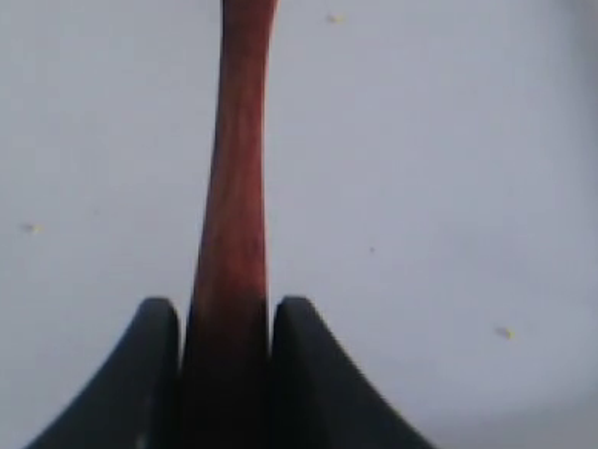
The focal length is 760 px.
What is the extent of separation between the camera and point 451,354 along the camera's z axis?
0.561ft

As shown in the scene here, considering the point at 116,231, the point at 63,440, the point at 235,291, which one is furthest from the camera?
the point at 116,231

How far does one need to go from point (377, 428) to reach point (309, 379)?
0.011 metres

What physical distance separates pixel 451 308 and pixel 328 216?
0.108ft

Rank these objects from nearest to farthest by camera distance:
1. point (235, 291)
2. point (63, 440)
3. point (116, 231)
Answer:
1. point (63, 440)
2. point (235, 291)
3. point (116, 231)

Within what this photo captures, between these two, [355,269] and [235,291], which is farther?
[355,269]

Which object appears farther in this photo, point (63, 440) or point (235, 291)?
point (235, 291)

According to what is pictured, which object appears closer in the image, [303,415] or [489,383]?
[303,415]

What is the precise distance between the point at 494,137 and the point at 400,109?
0.072ft

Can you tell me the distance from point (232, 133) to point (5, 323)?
0.082 meters

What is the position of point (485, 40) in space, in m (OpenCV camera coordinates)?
(0.043, -0.042, 0.176)

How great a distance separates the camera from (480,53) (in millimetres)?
176

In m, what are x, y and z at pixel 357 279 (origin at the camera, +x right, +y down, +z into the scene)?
(0.013, 0.012, 0.169)

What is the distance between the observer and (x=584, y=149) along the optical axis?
177 mm

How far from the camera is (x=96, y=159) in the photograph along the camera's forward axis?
16.3cm

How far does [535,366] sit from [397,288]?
33 mm

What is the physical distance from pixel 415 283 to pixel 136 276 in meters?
0.061

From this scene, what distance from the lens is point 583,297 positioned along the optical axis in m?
0.175

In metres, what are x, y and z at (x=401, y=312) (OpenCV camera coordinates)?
(0.022, 0.019, 0.170)

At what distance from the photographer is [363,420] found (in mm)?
86

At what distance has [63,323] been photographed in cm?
16.1

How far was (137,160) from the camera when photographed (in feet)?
0.540

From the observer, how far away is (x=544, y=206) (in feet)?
0.575
